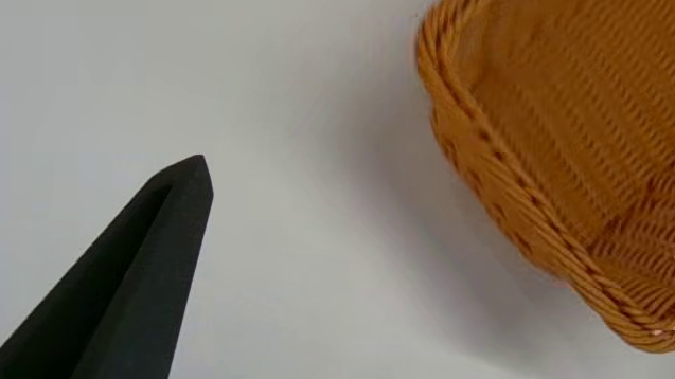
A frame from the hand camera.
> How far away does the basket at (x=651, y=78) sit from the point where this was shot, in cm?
42.8 cm.
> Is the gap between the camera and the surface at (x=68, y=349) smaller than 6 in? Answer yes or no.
Yes.
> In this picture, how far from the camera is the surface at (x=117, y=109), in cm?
33.9 cm.
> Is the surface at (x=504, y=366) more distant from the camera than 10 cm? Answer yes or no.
Yes.
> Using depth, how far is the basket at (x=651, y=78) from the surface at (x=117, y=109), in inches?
12.7 in.
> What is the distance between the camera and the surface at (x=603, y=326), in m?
0.385 m.
